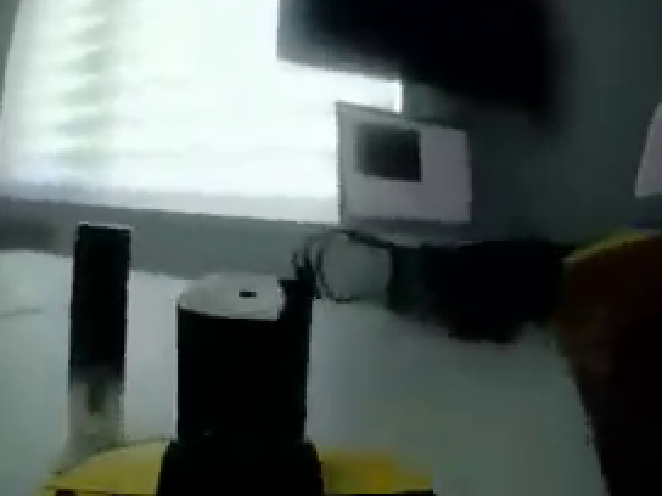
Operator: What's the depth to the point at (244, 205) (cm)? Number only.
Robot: 144.4
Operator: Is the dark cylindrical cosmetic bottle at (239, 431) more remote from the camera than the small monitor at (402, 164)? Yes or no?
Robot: No.
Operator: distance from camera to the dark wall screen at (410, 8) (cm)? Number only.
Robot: 95.6
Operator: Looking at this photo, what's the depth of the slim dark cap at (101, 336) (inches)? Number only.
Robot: 9.7
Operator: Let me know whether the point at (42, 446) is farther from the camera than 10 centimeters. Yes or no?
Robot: Yes.
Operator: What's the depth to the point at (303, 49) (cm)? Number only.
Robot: 90.4
